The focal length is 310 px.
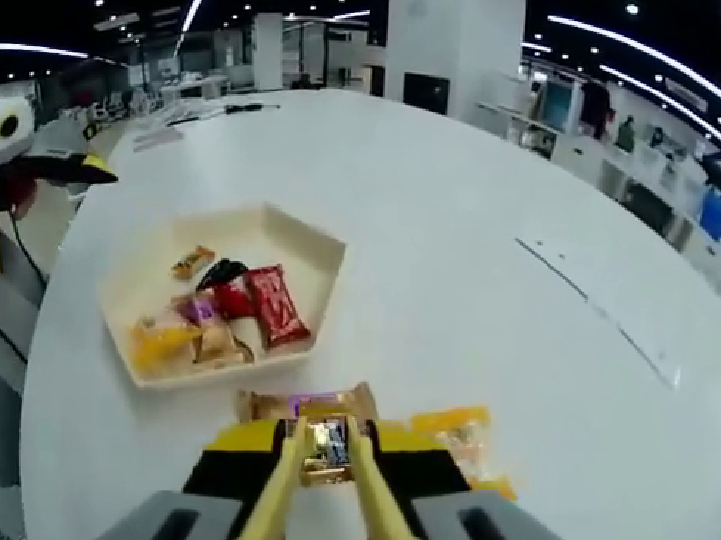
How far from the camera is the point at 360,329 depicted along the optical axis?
0.240m

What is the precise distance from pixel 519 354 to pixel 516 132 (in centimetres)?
330.5

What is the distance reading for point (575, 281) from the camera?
323 millimetres

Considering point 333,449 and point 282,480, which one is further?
point 333,449

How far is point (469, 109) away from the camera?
2.516 metres

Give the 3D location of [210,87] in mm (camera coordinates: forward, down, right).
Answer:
(4117, -3122, -2419)

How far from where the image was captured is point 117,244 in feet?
0.993

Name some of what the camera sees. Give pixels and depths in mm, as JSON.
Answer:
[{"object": "red packet", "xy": [274, 304], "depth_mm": 226}, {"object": "small wrapped snack", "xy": [329, 449], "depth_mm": 110}, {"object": "white counter", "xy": [527, 337], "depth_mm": 248}, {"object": "cream hexagonal tray", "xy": [305, 241], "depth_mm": 290}]

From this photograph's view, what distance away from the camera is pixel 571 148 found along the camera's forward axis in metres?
1.672

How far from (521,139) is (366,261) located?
3441 mm

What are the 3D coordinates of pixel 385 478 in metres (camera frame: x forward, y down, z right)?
(0.066, 0.052, 0.008)

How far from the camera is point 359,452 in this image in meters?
0.081

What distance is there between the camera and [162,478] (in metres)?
0.126

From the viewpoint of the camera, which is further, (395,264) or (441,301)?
(395,264)

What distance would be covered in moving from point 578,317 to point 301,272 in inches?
11.62

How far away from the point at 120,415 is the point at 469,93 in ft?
10.131

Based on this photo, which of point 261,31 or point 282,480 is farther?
point 261,31

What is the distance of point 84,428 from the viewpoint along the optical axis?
13.2 cm
